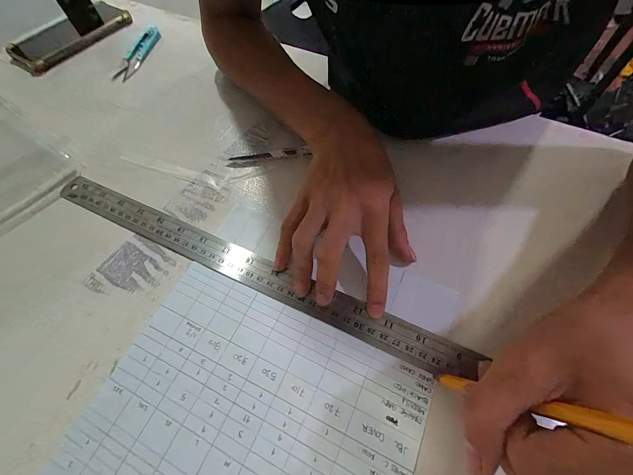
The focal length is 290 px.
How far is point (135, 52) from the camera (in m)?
0.412
